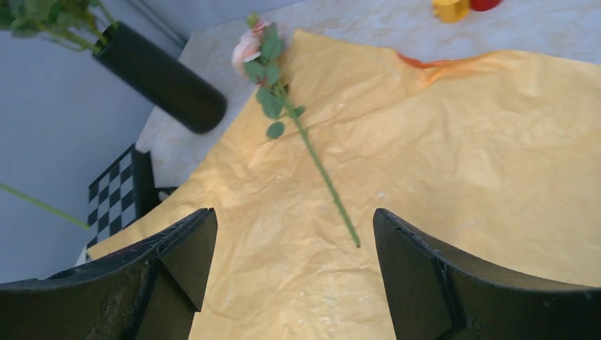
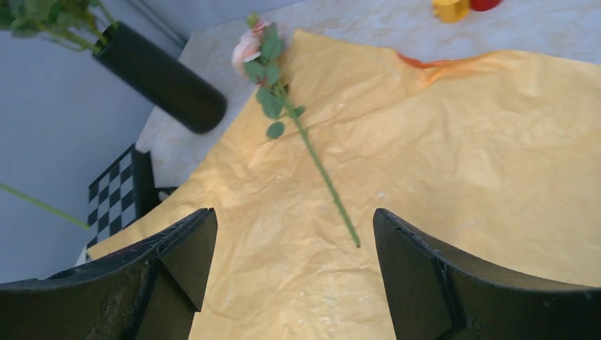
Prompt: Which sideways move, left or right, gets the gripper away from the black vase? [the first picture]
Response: right

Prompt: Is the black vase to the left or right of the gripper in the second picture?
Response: left

